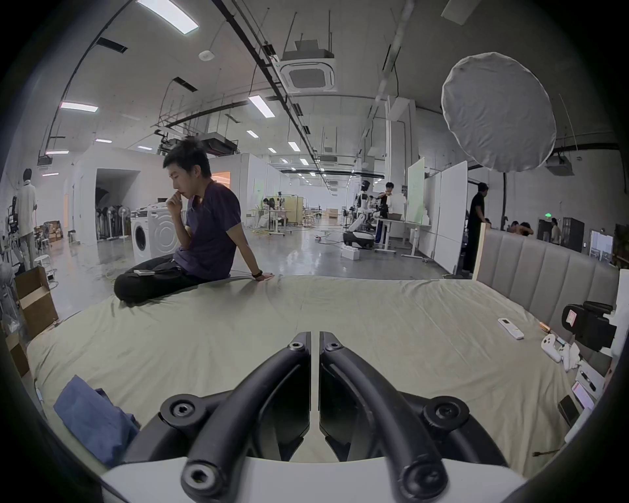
Pixel x=358, y=218 is at a depth of 13.4ft.
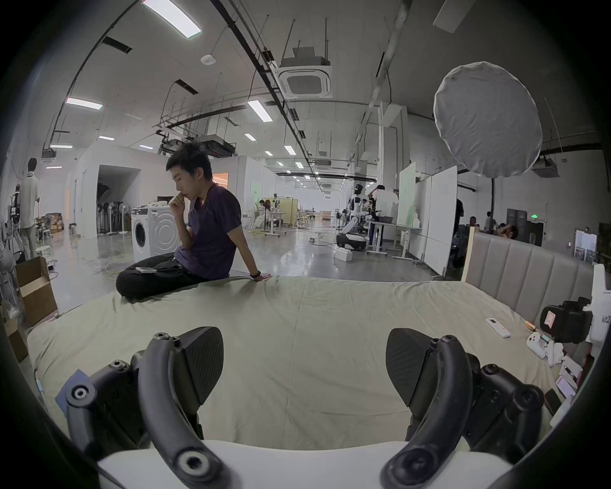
Pixel x=425, y=285 is at a depth of 3.0ft.
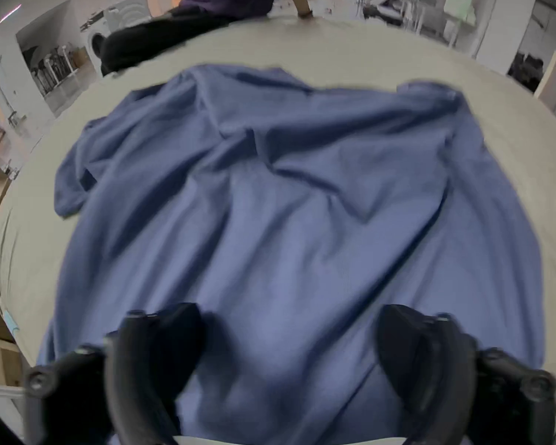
Pixel x=368, y=50 is at a depth of 0.9ft.
